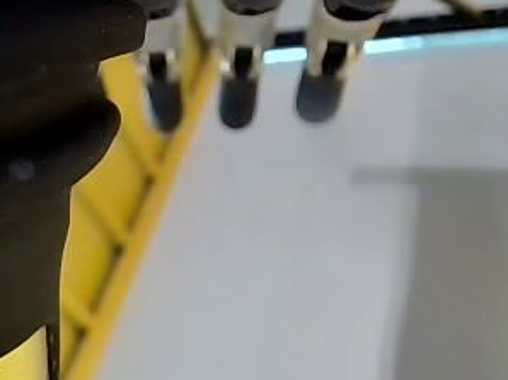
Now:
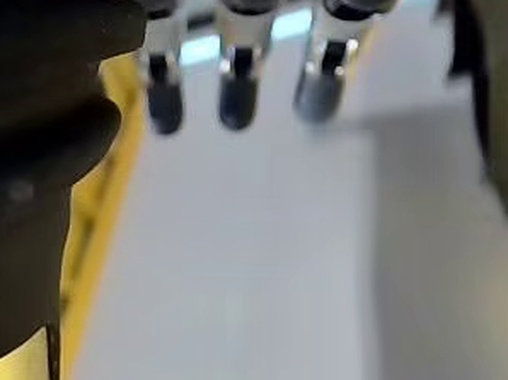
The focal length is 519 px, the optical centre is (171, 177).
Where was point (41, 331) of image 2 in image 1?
on the gripper
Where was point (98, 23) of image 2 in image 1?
on the gripper
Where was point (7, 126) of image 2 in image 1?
on the gripper
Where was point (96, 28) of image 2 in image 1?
on the gripper
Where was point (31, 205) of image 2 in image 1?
on the gripper
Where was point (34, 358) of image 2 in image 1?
on the gripper
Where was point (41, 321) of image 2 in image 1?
on the gripper
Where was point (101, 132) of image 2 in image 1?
on the gripper
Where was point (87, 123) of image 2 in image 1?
on the gripper
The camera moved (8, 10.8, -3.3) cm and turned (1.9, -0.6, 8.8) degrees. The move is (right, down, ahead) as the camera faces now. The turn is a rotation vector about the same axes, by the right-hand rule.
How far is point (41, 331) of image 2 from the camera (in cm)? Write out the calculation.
Match in image 1: it moves with the camera, so can't triangulate
Estimated depth ≈ 8.4 cm
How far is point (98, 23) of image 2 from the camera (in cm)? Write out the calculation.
Match in image 1: it moves with the camera, so can't triangulate
Estimated depth ≈ 6.2 cm
